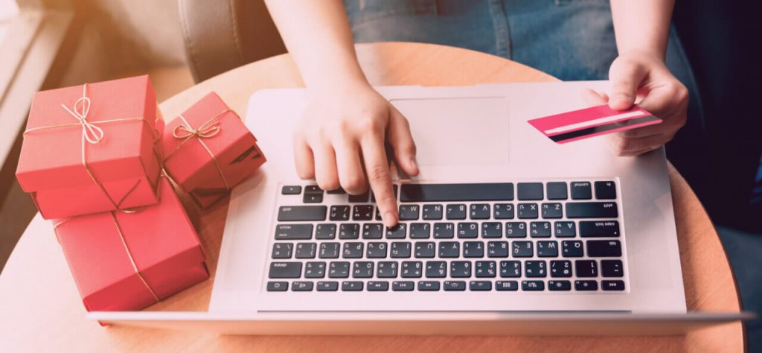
1. length the laptop keyboard please
In centimeters, please. Just the number.
24.8
2. length the pink credit card at (x=591, y=123) please
In centimeters, please. Just the number.
8.9
3. length the laptop at (x=452, y=232) please
In centimeters, please. Just the number.
41.8
4. open gripper how much for the red gift box at (x=132, y=255) in centimeters? Just the number.
9.2
5. Looking at this photo, what's the depth of the laptop at (x=452, y=232) in centimeters? Just the number.
59.2
6. Can you estimate how far the laptop keyboard at (x=452, y=237) is from the red gift box at (x=132, y=255) in centimeters? Just the number.
22.2
